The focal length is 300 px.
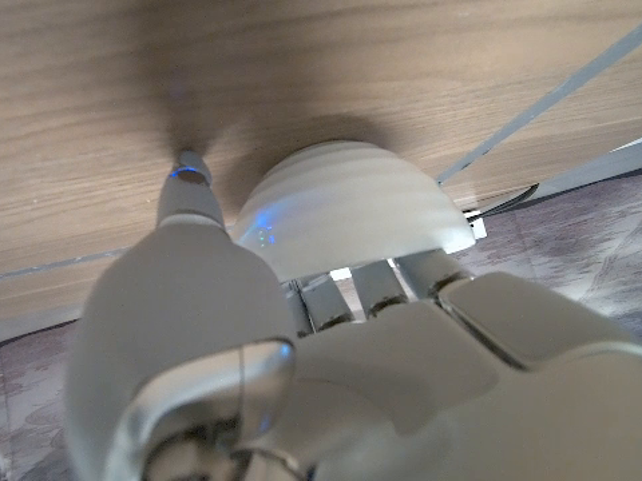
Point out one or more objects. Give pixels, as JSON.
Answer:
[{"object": "bowl", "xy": [348, 207]}]

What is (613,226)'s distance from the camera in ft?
1.85

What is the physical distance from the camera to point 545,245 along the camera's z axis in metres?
0.57

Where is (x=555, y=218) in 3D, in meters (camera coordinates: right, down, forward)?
(0.409, -0.034, 0.575)

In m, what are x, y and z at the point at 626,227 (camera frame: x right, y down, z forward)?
(0.511, -0.018, 0.564)

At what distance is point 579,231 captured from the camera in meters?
0.57

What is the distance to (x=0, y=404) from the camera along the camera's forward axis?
0.43m

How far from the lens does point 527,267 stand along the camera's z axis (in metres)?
0.58

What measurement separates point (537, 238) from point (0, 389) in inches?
37.72

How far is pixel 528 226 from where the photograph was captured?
581mm

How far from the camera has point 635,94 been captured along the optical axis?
0.18m

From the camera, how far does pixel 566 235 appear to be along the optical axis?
570 mm
